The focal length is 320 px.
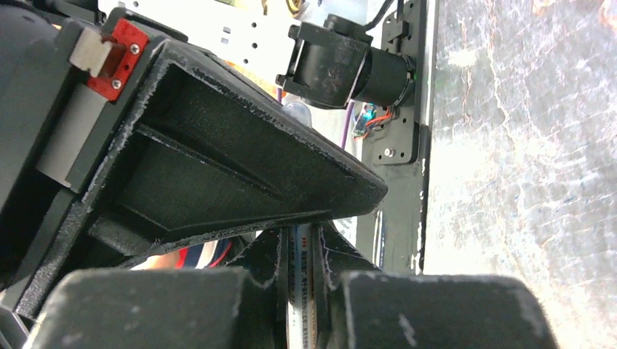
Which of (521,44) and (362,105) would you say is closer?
(521,44)

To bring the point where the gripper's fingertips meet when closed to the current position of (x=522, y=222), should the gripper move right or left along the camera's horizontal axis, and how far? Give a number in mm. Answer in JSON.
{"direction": "right", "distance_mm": 170}

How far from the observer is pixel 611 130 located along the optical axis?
0.20m

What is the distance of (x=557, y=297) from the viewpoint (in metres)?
0.22

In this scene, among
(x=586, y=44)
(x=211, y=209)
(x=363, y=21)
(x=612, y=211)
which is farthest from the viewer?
(x=363, y=21)

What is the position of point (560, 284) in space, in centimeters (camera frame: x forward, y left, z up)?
(21.7, -17.6, -7.6)

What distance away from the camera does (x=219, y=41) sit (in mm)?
301

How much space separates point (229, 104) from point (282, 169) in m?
0.03

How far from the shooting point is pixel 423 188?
340 mm

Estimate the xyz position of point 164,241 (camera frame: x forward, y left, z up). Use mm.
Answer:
(100, 45, -21)

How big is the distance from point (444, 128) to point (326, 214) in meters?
0.26

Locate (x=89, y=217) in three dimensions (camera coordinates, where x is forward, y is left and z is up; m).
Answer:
(0.087, 0.061, -0.012)

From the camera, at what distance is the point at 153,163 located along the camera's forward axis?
0.307ft

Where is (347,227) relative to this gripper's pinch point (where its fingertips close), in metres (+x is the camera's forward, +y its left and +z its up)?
(0.309, -0.061, -0.060)

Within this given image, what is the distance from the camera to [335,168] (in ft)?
0.34

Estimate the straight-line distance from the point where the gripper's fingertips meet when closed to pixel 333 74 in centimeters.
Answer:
19.5

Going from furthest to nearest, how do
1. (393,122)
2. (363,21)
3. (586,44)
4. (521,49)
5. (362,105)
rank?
(363,21)
(362,105)
(393,122)
(521,49)
(586,44)

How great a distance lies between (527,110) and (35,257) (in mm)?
309

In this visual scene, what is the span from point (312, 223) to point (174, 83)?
0.06 meters

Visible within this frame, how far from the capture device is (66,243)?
8.9 centimetres

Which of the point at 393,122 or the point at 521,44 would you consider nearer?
the point at 521,44

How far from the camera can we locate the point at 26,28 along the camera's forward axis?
0.09 meters

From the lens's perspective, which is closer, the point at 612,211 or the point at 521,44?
the point at 612,211

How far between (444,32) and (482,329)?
372mm

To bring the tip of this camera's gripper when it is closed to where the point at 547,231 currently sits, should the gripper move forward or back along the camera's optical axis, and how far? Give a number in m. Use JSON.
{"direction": "forward", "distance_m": 0.077}

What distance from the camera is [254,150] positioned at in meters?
0.10

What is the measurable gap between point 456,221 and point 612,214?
0.378 feet
